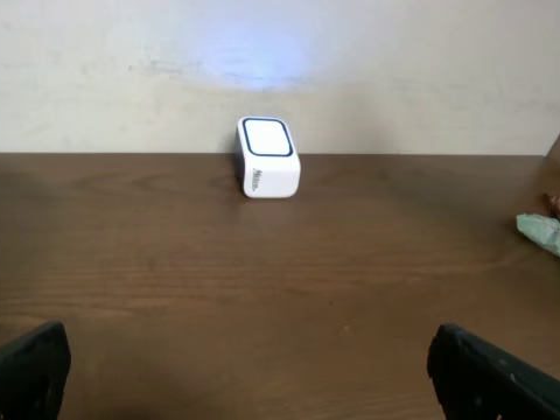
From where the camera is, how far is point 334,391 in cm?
35.2

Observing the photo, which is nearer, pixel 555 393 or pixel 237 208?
pixel 555 393

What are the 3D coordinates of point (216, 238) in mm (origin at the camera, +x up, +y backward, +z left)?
(-38, -496, 85)

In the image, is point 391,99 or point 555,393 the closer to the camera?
point 555,393

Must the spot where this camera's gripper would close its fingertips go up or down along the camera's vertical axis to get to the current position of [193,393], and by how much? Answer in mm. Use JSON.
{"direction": "down", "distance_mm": 125}

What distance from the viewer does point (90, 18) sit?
511 mm

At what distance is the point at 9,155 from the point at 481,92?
0.89 meters

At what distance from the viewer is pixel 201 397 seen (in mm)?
319

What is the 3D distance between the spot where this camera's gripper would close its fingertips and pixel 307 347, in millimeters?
313

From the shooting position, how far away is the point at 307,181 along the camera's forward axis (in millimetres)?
671

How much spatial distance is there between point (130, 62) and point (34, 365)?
22.54 inches

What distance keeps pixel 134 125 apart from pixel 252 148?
0.691ft

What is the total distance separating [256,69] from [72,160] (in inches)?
13.18

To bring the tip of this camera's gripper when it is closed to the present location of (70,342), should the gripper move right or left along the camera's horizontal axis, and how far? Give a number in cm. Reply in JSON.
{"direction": "left", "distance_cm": 18.4}

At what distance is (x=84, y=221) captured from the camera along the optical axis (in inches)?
18.51

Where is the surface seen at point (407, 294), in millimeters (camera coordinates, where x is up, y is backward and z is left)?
(-104, -482, -156)

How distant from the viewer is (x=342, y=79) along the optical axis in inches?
27.24

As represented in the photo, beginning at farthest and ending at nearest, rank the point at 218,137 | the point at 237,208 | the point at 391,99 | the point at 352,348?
the point at 391,99
the point at 218,137
the point at 237,208
the point at 352,348

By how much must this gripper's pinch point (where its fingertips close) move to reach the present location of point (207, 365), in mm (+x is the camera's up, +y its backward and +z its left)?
(-110, -250, 58)

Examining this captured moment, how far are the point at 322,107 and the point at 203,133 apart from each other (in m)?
0.23

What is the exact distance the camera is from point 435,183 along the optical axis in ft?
2.50

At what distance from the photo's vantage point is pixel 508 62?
0.79 meters

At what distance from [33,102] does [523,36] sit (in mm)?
884

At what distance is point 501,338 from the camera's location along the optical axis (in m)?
0.45

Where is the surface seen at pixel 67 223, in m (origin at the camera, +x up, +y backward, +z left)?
(-0.017, -0.459, 0.272)

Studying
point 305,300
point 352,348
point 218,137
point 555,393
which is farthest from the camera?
point 218,137

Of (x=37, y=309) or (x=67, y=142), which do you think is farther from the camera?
(x=67, y=142)
